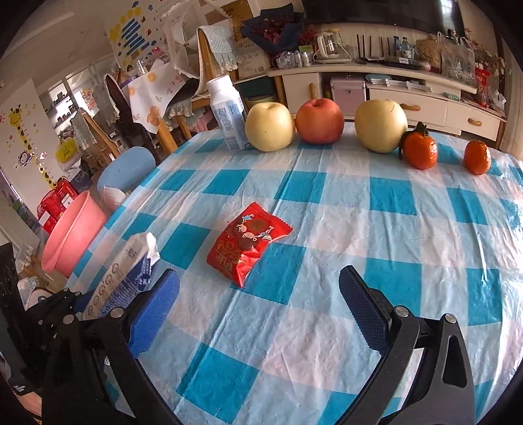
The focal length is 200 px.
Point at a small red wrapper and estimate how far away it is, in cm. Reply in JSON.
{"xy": [240, 245], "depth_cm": 16.9}
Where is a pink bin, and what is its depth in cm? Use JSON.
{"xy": [347, 90], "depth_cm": 94.7}
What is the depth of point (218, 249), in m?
0.181
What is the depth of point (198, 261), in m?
0.202
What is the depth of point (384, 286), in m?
0.131
